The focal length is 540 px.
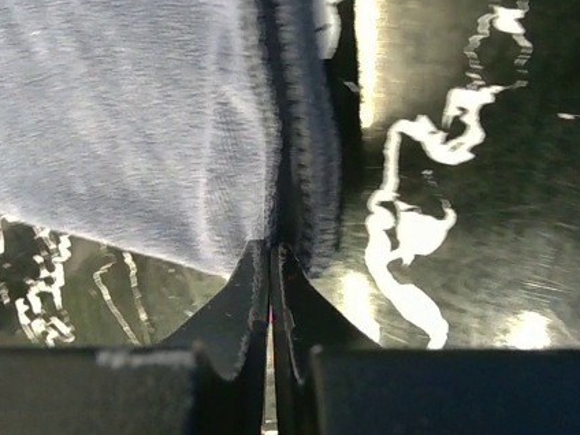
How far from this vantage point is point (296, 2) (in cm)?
12.6

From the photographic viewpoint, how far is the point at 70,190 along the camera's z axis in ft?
0.66

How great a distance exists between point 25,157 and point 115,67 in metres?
0.07

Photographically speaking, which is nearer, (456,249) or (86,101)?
(456,249)

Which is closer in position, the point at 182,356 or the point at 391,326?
the point at 182,356

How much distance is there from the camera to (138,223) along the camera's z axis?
193 millimetres

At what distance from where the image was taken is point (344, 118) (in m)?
0.14

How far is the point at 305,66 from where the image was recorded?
133 millimetres

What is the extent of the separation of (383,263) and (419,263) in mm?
11

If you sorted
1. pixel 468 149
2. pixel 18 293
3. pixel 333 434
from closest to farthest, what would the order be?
pixel 333 434, pixel 468 149, pixel 18 293

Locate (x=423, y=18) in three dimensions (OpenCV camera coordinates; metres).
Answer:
(0.030, -0.045, 0.118)

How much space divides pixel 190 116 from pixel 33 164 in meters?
0.09

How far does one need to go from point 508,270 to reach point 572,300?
17 mm

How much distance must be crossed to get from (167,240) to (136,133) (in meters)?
0.04

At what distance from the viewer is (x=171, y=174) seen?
17.2 centimetres

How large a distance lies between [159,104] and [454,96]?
8.7 centimetres

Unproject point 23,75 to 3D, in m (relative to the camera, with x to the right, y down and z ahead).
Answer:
(-0.094, -0.050, 0.184)

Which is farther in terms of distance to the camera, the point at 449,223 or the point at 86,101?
the point at 86,101

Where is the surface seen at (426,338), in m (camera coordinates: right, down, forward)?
(0.042, 0.037, 0.168)

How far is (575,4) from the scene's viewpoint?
10.3cm

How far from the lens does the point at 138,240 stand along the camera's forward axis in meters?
0.20

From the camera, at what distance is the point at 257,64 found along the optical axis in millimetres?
135

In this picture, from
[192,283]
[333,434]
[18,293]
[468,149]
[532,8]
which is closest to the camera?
[333,434]
